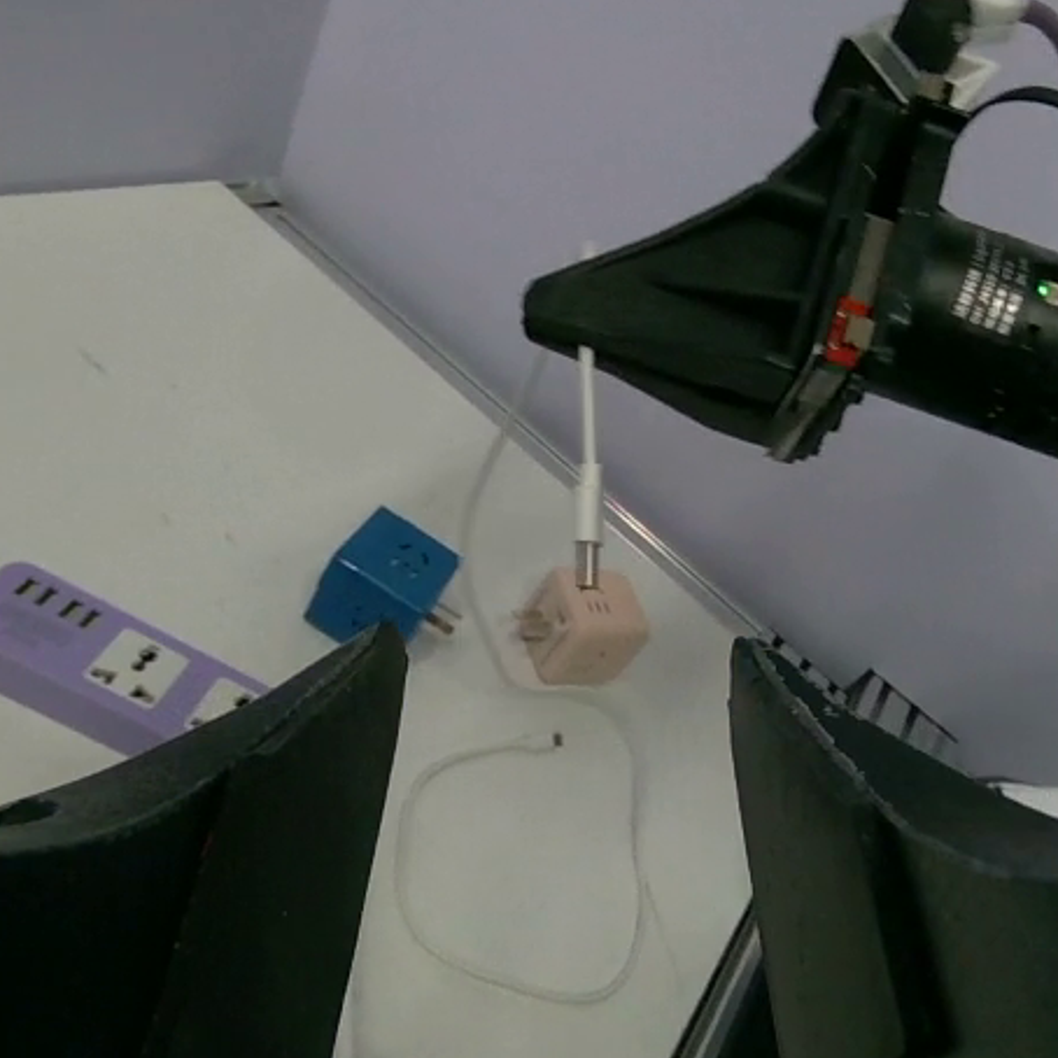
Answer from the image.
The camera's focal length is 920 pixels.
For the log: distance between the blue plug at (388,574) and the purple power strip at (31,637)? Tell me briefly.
approx 17.0 centimetres

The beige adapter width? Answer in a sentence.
I'd estimate 7.8 centimetres.

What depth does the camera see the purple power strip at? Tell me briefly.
40.7 centimetres, roughly.

